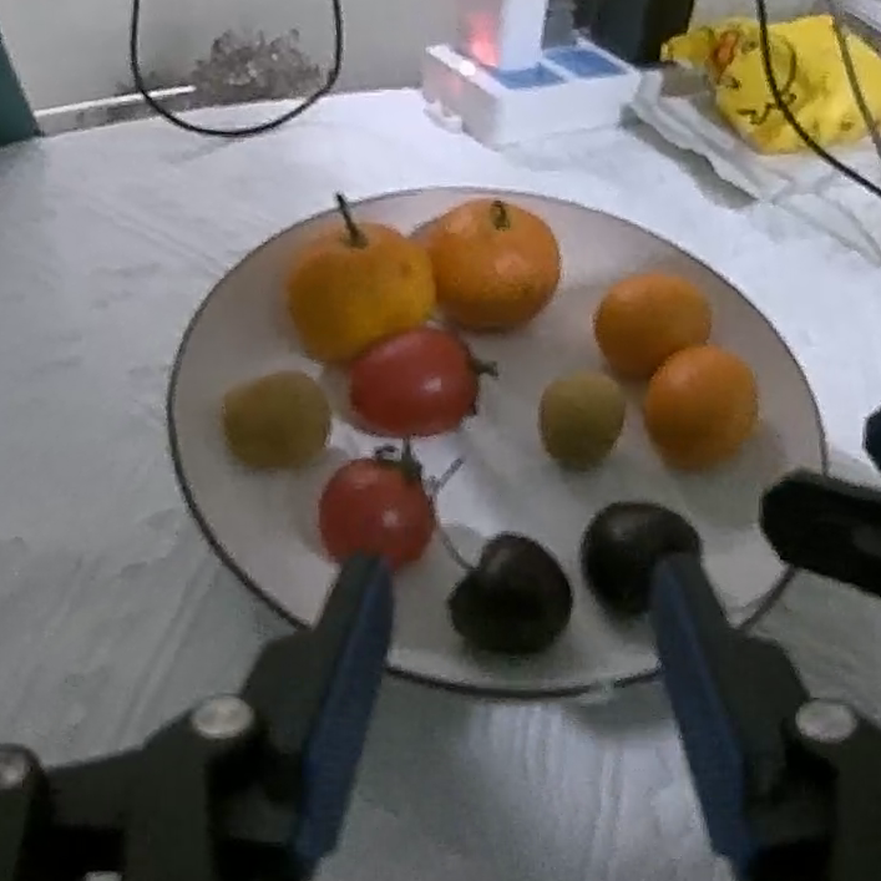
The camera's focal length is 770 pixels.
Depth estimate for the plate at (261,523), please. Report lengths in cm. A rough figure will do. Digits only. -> 17
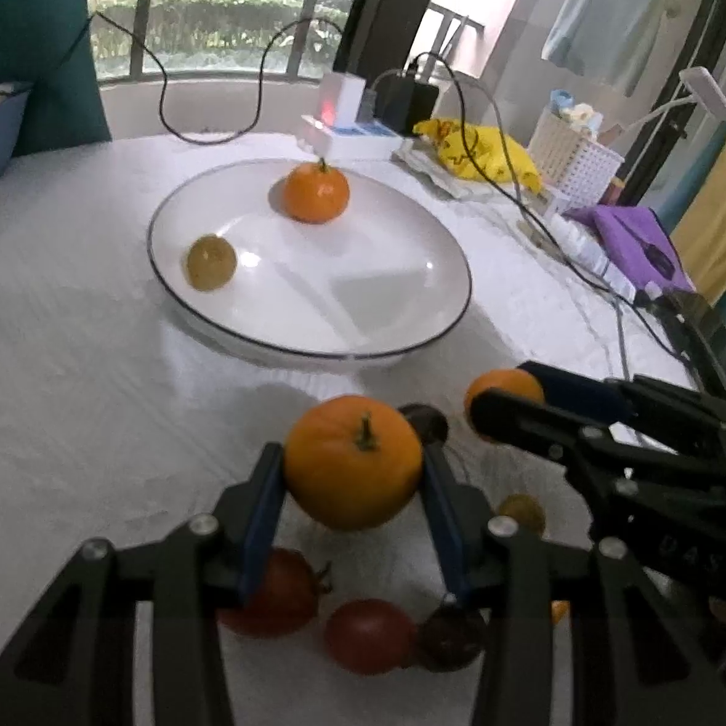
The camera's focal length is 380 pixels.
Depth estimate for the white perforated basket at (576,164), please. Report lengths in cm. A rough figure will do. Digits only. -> 35
